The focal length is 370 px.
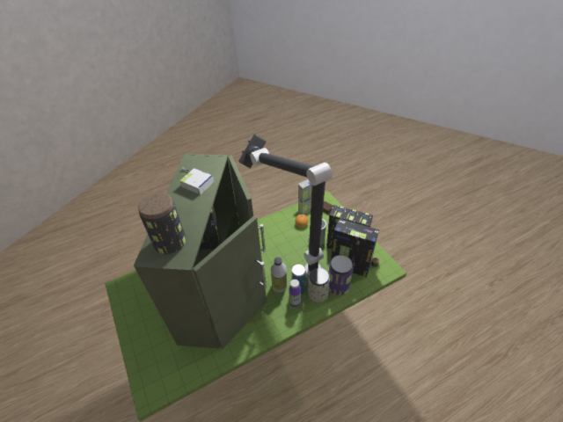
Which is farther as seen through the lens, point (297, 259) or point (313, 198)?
point (297, 259)

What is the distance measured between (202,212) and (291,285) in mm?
434

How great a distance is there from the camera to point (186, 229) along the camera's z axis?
1.045 meters

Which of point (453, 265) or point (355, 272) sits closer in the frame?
point (355, 272)

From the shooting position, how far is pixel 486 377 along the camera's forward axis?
1994mm

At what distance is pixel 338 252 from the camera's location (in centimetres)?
143.8

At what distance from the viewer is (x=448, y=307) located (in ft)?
7.526

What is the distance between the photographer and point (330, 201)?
1782mm

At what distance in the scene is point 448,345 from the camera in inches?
83.58

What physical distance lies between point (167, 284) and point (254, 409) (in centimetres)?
125.2

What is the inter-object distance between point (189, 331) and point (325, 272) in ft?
1.694

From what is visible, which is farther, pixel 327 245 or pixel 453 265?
pixel 453 265

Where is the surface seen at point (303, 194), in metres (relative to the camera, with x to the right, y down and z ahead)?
(0.096, -0.072, 1.630)

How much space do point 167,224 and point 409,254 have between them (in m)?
2.075

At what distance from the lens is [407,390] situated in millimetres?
1960

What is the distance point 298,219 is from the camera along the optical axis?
163.8 centimetres

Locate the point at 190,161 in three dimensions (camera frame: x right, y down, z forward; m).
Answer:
(-0.315, -0.172, 1.266)
